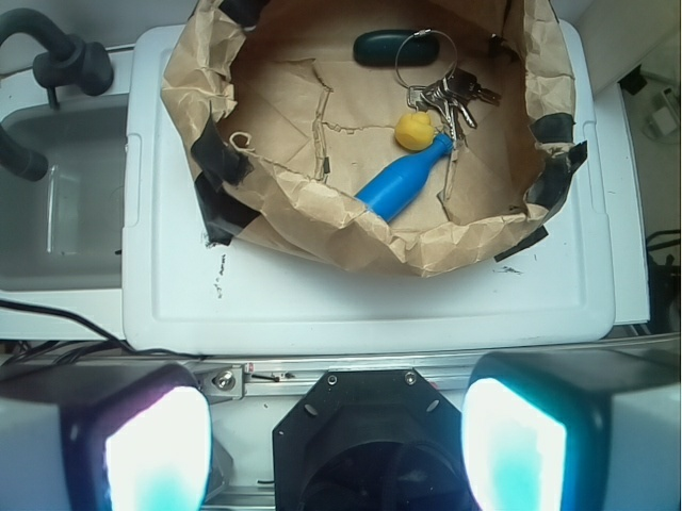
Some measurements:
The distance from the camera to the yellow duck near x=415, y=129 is 27.8 centimeters.
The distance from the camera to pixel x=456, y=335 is 28.4 centimeters.
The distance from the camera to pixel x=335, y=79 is 30.4 centimeters.
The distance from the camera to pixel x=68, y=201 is 40.2 centimeters.
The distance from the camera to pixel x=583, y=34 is 28.5 centimeters.
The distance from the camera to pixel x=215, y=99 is 20.6 centimeters.
